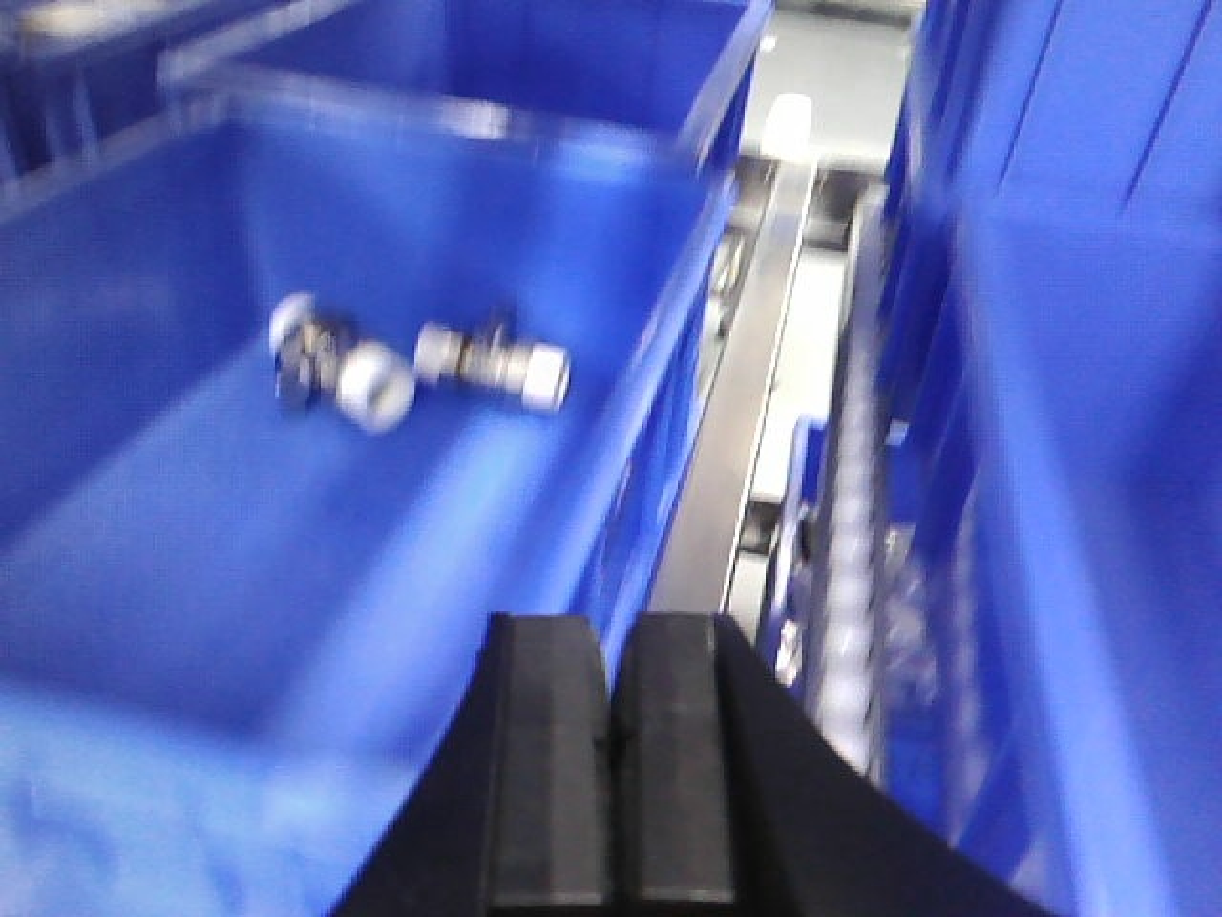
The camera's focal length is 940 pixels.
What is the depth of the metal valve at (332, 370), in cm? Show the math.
Real span ≈ 5.2 cm
Opposite edges: (310, 404), (358, 335)
Apparent span = √((358 - 310)² + (404 - 335)²) = 84 px
Depth = focal length · real span / apparent span = 940 · 5.2 / 84 = 58.2 cm
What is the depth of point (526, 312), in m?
0.611
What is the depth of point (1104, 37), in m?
0.482
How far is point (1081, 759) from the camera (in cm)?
23.1
